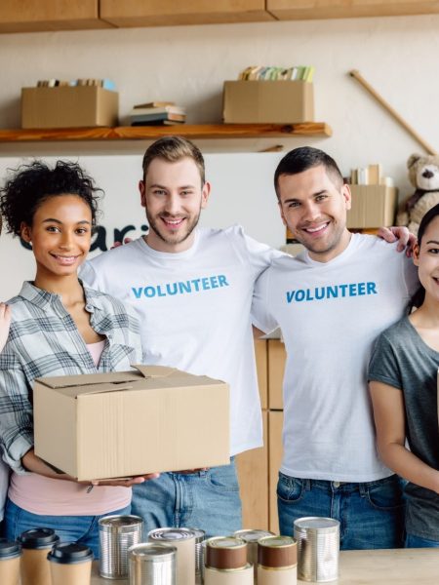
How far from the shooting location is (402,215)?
3949 mm

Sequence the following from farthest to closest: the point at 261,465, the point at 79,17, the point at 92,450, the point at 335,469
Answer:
the point at 79,17, the point at 261,465, the point at 335,469, the point at 92,450

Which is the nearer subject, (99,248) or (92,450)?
(92,450)

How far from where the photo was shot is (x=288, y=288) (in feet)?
6.72

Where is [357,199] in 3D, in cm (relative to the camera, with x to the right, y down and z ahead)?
(61, -41, 385)

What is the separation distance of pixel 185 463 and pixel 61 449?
20cm

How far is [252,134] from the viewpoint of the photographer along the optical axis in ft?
13.2

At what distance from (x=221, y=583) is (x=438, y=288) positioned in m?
0.80

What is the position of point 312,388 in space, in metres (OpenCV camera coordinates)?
(0.21, 0.21, 1.94)

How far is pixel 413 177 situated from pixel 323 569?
2805mm

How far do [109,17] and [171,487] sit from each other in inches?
107

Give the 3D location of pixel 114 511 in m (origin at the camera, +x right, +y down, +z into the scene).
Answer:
(-0.21, 0.44, 1.76)

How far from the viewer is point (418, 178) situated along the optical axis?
3926 millimetres

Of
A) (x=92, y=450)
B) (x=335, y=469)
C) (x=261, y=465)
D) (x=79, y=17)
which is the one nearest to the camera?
(x=92, y=450)

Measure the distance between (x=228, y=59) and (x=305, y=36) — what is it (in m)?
0.39

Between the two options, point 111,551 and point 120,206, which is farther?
point 120,206

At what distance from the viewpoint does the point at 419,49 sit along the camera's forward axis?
4.12 metres

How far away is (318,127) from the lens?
13.0 ft

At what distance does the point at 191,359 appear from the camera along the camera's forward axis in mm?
2027

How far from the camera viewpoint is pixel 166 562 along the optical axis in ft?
4.31

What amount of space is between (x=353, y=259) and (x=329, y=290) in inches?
3.7

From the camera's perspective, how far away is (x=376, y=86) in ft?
13.6

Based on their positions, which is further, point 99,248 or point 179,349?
point 99,248
